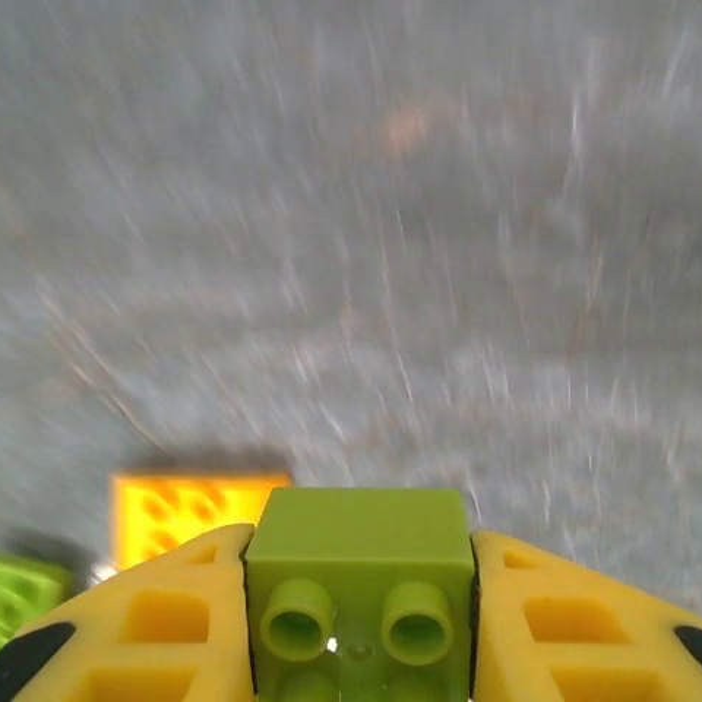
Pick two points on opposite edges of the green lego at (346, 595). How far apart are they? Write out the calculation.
Actual size ≈ 2.7 cm
Edge pixels: (247, 595), (471, 595)
Apparent size = 471 − 247 = 224 px
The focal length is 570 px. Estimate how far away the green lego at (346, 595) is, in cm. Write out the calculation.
Distance = focal length × actual size / apparent size = 570 × 2.7 / 224 = 6.9 cm
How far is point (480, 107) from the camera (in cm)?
20.5
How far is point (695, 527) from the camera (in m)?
0.192
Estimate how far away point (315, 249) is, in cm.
20.8
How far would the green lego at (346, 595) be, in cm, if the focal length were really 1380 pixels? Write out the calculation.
Distance = focal length × actual size / apparent size = 1380 × 2.7 / 224 = 16.6 cm
